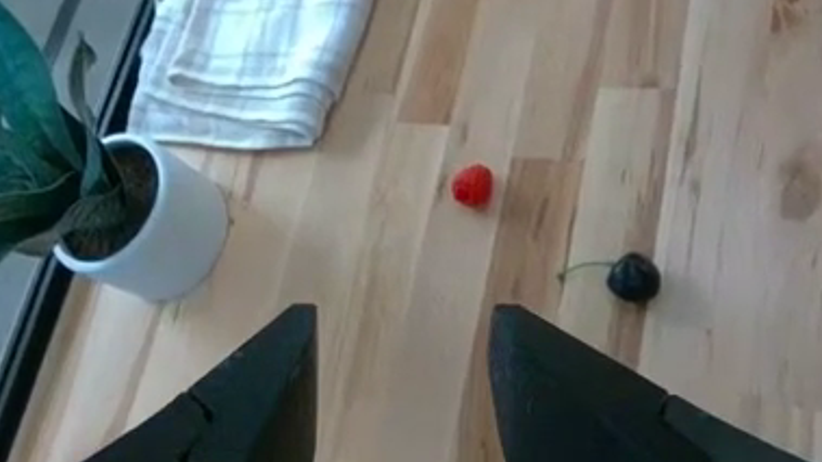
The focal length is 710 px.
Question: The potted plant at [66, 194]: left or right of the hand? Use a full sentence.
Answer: Relative to the end effector, the potted plant at [66, 194] falls on the left.

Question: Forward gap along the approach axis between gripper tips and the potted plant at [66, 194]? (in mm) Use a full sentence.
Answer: The axial distance from the jaws to the potted plant at [66, 194] is 273 mm.

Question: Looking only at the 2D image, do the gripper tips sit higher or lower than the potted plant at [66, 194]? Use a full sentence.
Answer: The gripper tips are lower in the 2D image.

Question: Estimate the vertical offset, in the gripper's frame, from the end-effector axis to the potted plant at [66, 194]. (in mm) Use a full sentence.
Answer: In the tool frame, the vertical correction needed to align with the potted plant at [66, 194] is 64 mm down.

